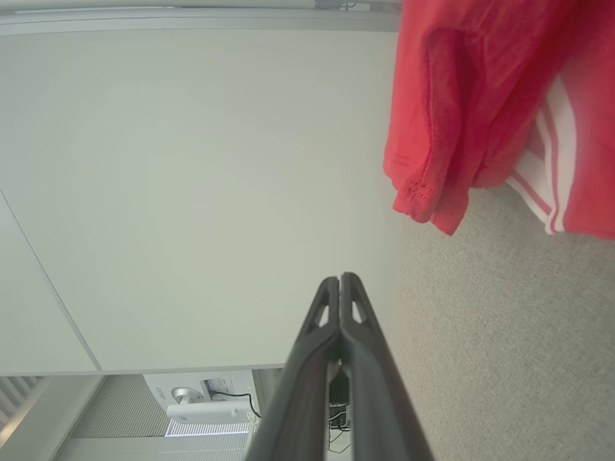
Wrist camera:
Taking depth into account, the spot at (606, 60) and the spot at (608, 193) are 49 mm apart.
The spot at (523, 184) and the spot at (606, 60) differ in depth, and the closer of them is the spot at (606, 60).
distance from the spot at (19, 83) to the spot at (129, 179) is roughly 264 mm
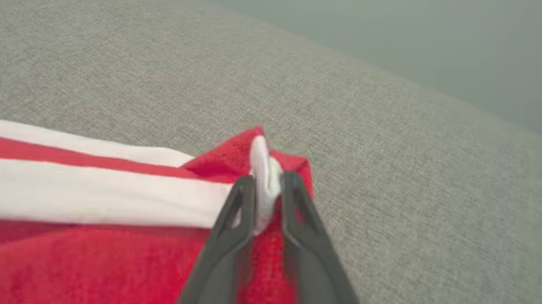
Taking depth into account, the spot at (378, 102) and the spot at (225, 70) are 94 mm apart.
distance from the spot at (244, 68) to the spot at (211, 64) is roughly 22 mm
